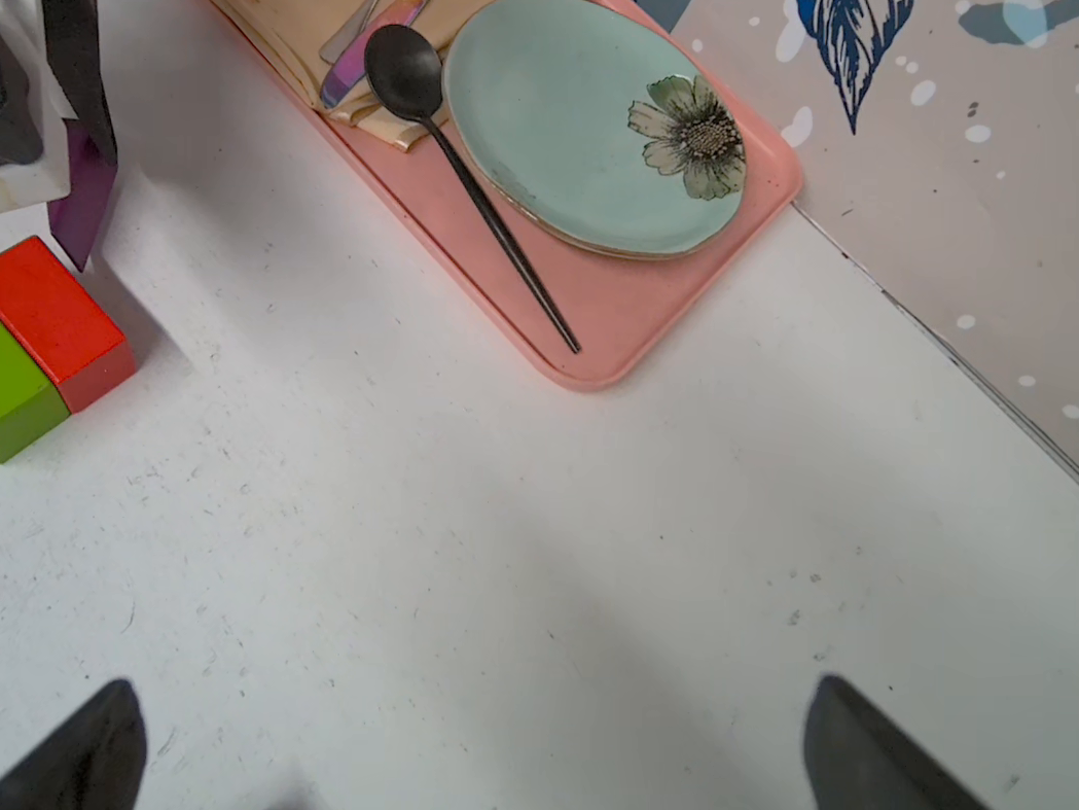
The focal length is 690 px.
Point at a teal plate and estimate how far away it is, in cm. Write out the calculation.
Pixel: (597, 126)
Edge pixels: (468, 22), (721, 229)
Apparent size = sqrt((721 - 468)^2 + (229 - 22)^2) = 327 px
Real size: about 19.3 cm
Distance = focal length * real size / apparent size = 690 * 19.3 / 327 = 40.7 cm
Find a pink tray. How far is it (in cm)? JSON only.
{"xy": [623, 302], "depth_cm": 38.5}
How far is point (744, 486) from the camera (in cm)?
35.5
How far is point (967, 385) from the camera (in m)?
0.44
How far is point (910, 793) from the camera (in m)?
0.07
